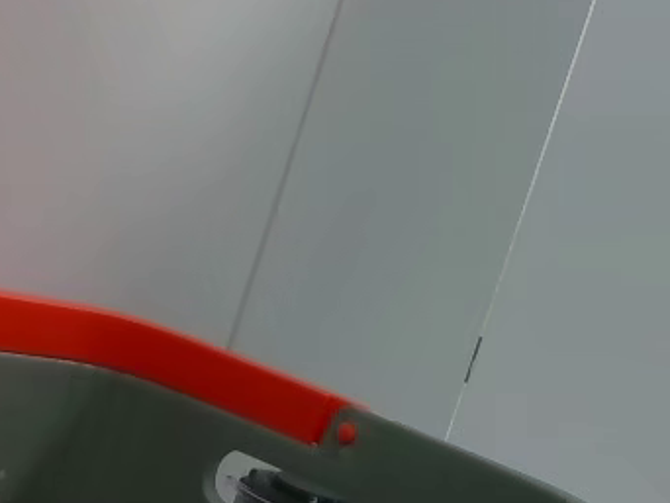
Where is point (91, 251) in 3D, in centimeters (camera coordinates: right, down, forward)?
(-11.5, 0.0, 57.5)

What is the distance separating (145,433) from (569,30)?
22.30 inches

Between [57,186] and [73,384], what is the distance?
3.49 inches

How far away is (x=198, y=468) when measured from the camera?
522mm

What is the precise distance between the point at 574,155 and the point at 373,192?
0.27m

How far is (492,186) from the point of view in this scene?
3.036 feet

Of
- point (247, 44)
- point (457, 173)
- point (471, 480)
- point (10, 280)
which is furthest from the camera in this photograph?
point (457, 173)

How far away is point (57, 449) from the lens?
1.725 feet

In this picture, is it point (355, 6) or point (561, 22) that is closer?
point (355, 6)

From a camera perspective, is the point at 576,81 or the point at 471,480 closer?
the point at 471,480

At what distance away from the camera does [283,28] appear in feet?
2.11

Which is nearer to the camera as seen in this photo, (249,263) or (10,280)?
(10,280)

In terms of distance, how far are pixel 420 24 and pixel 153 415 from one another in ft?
1.12

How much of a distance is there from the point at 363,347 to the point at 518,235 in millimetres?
226

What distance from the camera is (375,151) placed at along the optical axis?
76.1cm

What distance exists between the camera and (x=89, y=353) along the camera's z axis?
530 millimetres

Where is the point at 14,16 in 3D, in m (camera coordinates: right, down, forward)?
(-0.127, -0.094, 0.497)

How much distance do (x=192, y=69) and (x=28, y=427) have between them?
19.2 centimetres

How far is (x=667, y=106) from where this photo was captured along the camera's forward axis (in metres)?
0.94

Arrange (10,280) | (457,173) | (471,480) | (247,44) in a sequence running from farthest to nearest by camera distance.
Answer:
(457,173) > (247,44) > (10,280) > (471,480)

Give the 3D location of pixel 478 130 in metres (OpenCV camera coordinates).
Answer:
(0.106, -0.089, 0.875)

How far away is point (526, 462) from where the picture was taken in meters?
0.97

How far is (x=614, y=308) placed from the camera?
947 millimetres
